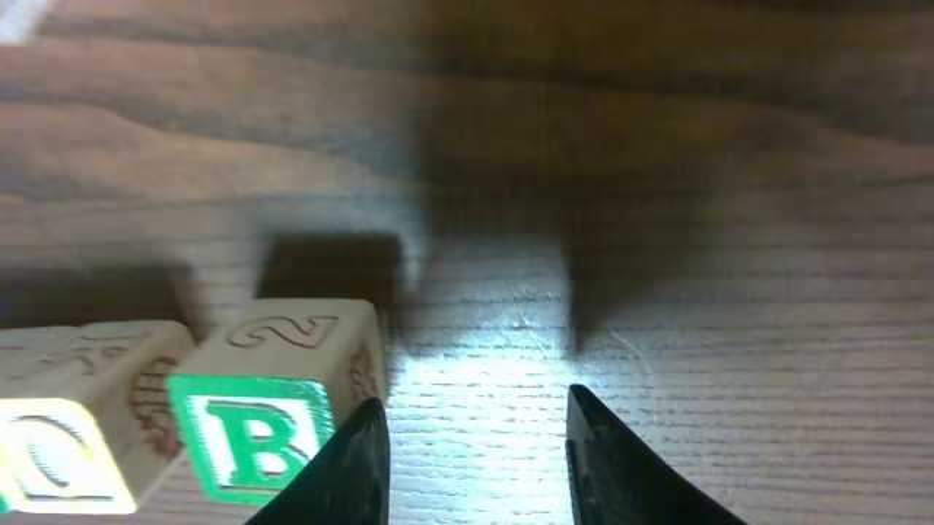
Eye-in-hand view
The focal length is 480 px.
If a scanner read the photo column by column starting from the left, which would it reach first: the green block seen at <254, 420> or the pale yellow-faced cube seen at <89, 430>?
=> the pale yellow-faced cube
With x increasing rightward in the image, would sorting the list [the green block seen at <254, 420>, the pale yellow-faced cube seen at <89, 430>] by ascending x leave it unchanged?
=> no
